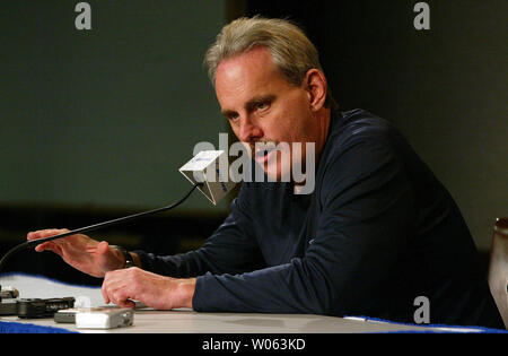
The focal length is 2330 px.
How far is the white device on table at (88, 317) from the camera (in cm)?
277.5
